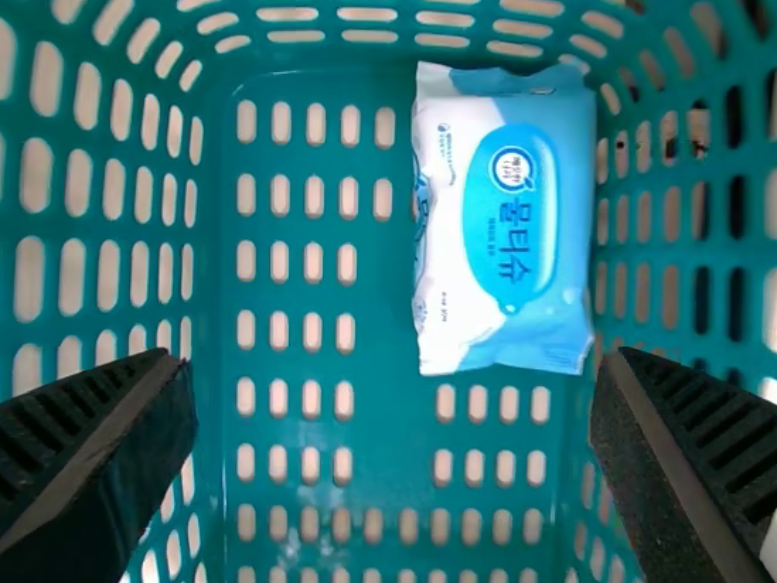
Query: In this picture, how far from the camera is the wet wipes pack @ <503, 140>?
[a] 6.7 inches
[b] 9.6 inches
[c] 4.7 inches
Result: [b]
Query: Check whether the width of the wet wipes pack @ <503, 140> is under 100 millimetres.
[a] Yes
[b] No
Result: [a]
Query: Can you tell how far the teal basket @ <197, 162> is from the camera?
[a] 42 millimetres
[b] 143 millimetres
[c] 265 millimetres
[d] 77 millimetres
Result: [c]
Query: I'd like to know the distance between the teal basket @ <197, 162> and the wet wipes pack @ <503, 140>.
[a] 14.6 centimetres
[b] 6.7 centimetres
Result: [a]
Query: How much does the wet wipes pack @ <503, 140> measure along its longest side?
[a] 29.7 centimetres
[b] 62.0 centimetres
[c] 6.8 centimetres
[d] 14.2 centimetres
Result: [d]
